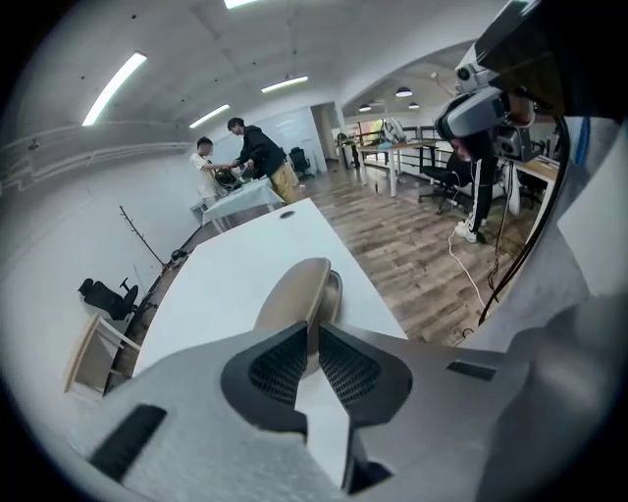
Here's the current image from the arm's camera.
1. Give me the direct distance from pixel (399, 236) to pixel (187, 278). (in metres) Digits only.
1.587
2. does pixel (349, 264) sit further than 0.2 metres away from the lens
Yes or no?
Yes
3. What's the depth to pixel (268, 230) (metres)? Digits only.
0.470
